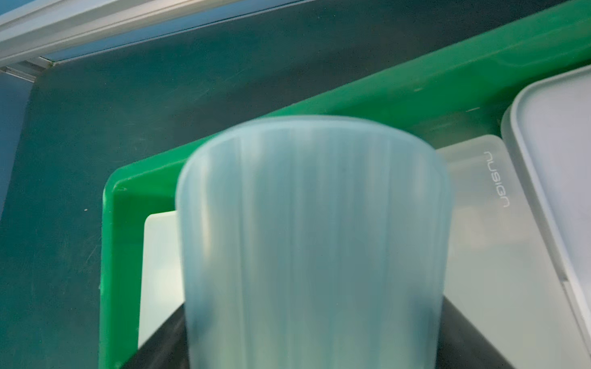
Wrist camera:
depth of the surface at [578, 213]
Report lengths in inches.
about 4.6 in
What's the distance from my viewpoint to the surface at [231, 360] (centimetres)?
about 6.9 cm
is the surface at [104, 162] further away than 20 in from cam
no
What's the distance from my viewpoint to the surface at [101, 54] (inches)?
about 13.9 in
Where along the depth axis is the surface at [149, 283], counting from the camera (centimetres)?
about 19.3 cm
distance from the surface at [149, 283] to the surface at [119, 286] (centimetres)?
about 1.8 cm
